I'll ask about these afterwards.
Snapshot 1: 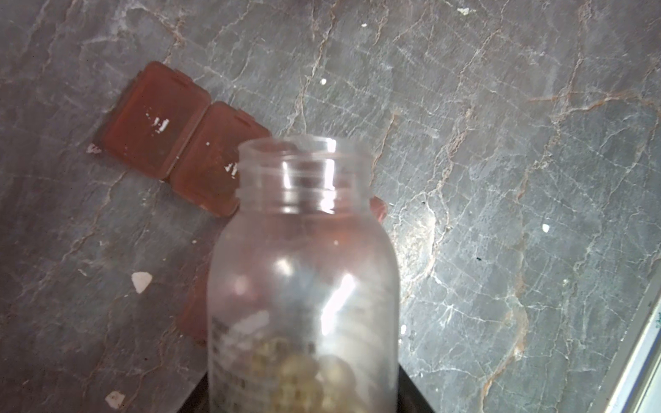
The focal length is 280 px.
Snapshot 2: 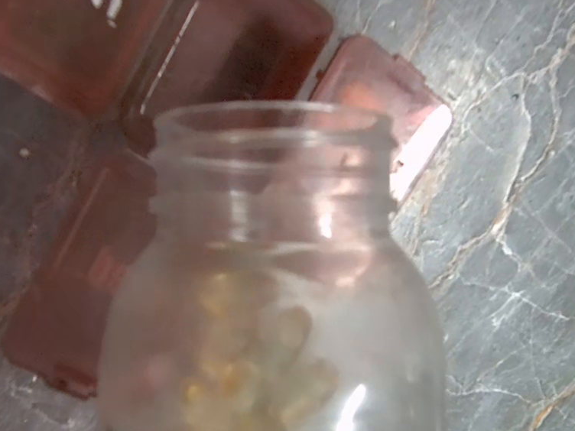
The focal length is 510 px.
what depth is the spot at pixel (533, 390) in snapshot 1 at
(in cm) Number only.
16.6
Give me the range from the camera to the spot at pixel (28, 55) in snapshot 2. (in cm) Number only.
8.4
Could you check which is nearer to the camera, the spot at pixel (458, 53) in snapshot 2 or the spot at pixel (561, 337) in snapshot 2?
spot at pixel (458, 53) in snapshot 2
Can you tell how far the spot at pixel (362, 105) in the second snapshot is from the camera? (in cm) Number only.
10.2
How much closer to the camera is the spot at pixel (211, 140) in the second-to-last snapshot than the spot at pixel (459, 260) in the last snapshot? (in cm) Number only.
3.2
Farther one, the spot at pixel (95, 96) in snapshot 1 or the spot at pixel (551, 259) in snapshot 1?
spot at pixel (551, 259) in snapshot 1
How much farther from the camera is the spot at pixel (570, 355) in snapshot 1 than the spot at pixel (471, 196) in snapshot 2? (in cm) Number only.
3.4
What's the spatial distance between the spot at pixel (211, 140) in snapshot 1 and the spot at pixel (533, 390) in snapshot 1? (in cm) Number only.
20.6
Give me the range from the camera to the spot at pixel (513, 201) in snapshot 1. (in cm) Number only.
17.4
